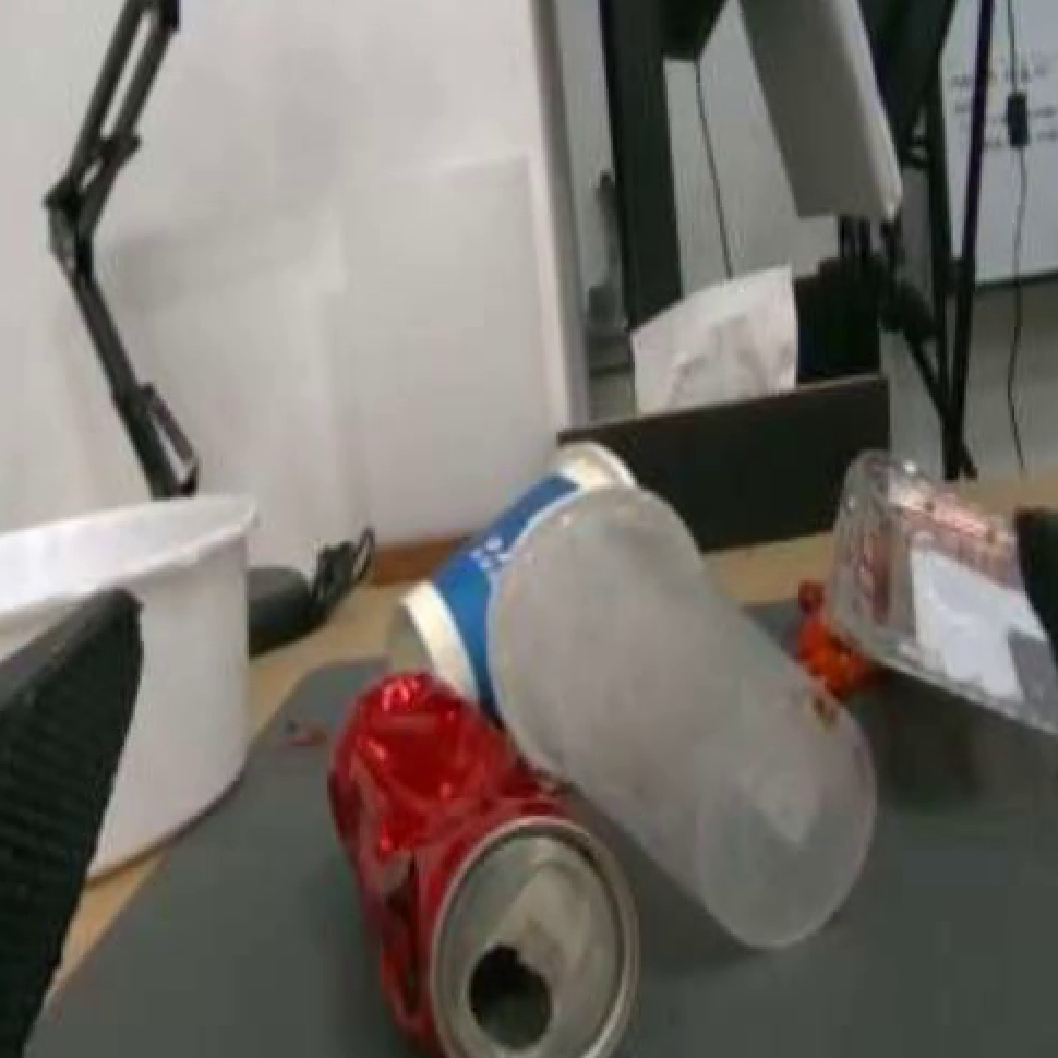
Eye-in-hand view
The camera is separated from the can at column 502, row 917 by ten inches.
